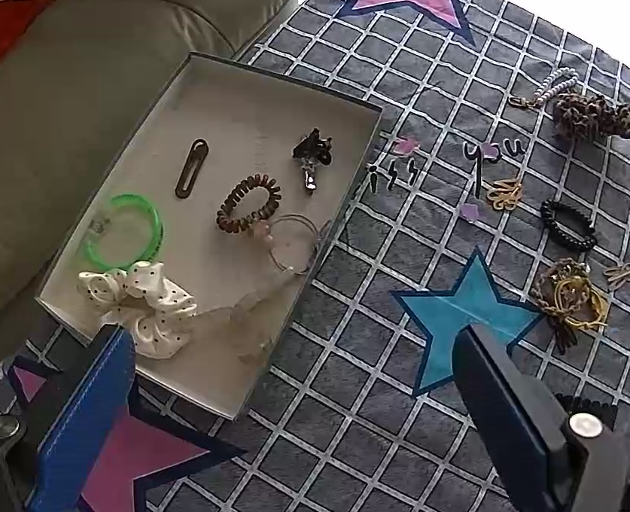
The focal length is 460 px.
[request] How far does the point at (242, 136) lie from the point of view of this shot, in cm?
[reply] The estimated depth of the point at (242, 136) from the camera is 43.3 cm.
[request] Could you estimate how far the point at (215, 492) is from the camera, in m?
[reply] The point at (215, 492) lies at roughly 0.336 m from the camera.
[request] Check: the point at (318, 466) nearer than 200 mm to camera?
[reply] no
